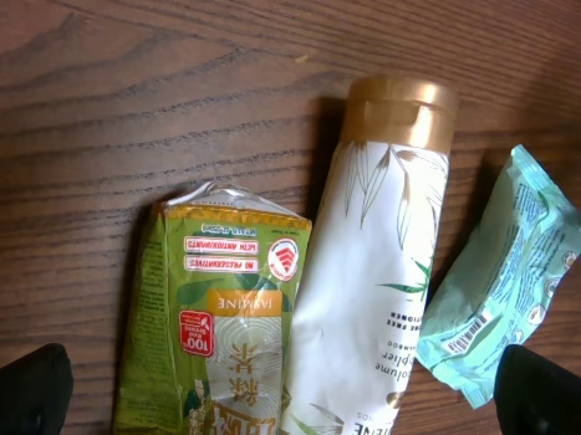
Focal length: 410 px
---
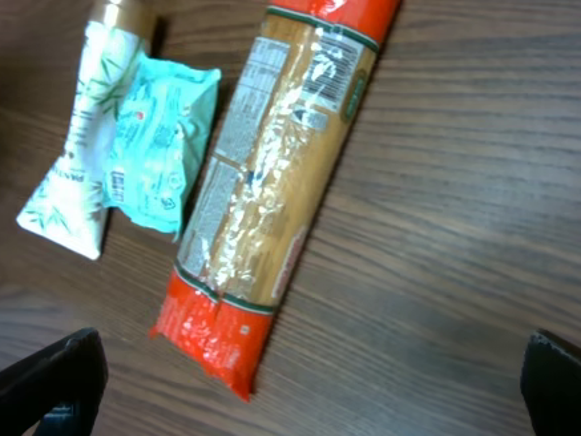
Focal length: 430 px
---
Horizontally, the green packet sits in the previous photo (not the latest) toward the right.
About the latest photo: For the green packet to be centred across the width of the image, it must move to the right.
